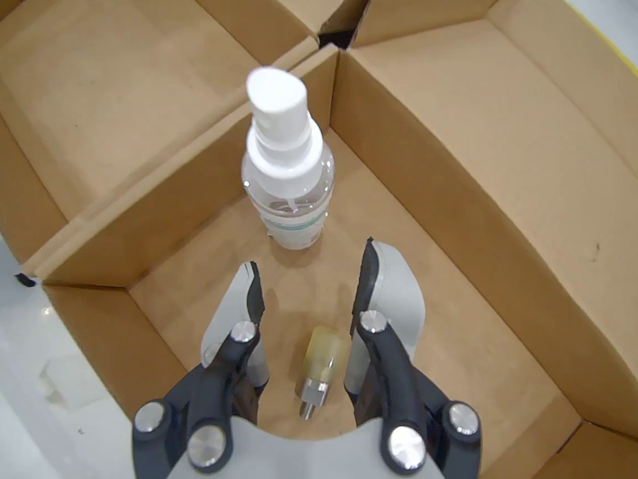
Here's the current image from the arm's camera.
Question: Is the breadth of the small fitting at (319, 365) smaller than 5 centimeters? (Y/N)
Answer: Y

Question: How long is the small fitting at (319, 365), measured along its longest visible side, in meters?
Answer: ~0.063 meters

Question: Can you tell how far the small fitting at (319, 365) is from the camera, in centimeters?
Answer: ~17.4 centimeters

